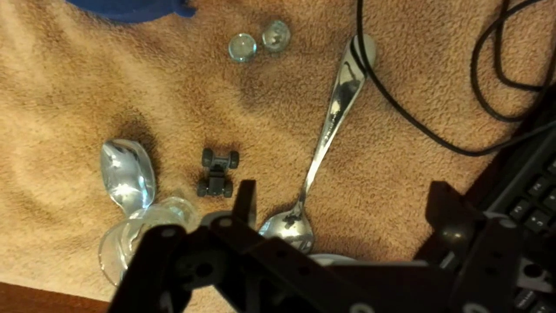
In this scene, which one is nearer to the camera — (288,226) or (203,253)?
(203,253)

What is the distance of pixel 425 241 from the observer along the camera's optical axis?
0.25 metres

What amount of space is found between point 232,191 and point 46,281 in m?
0.17

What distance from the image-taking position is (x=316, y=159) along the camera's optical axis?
0.762 ft

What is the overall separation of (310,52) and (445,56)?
9.1 cm

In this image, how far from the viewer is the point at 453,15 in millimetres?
211

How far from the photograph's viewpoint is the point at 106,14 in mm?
197

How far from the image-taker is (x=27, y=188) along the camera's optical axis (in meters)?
0.24

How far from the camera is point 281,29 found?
0.703 feet

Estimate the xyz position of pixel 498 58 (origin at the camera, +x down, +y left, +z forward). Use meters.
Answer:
(-0.067, -0.146, 0.214)

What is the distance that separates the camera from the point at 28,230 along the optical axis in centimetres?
25.1

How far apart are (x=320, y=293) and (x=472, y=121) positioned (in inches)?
8.13

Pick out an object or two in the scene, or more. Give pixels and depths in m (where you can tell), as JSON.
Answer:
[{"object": "clear glass", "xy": [130, 239]}, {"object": "tiny toy car", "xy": [217, 174], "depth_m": 0.231}, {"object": "silver spoon", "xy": [323, 141], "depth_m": 0.228}]

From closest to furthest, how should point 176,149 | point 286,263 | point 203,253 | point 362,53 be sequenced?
point 286,263, point 203,253, point 362,53, point 176,149

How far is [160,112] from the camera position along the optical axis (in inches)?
9.00

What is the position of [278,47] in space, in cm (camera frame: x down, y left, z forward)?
(-7.5, 0.2, 21.8)

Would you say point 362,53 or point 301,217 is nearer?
point 362,53

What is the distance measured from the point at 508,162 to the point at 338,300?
0.21 meters
